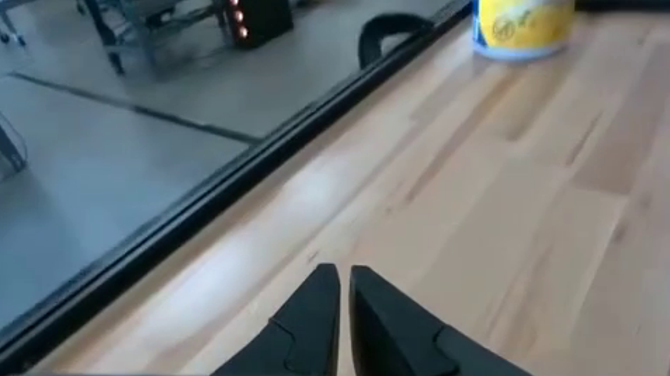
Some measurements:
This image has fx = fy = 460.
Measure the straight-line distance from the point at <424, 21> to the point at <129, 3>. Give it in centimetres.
322 cm

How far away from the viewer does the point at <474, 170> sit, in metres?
0.38 m

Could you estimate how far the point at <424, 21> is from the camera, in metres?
0.61 m

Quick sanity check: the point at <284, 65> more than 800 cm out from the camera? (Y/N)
N

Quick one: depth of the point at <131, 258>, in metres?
0.35 m

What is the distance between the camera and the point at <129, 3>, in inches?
126 in

